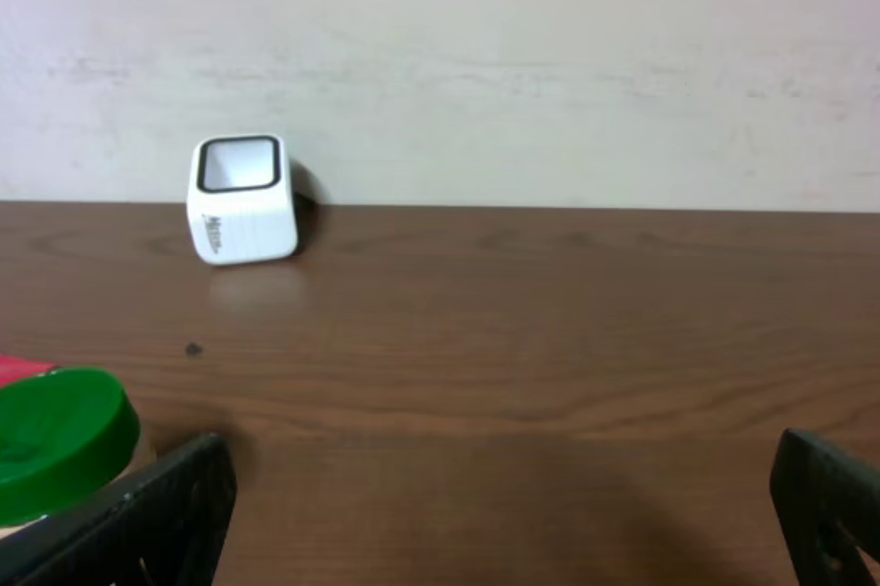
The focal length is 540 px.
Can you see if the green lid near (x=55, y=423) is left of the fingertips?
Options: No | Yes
Yes
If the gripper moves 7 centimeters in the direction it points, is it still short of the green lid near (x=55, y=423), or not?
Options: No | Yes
Yes
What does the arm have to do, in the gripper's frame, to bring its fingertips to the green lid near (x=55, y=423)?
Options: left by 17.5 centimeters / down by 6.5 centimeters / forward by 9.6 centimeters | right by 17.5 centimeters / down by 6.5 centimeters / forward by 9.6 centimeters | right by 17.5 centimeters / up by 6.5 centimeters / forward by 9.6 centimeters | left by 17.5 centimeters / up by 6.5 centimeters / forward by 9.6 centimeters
left by 17.5 centimeters / down by 6.5 centimeters / forward by 9.6 centimeters
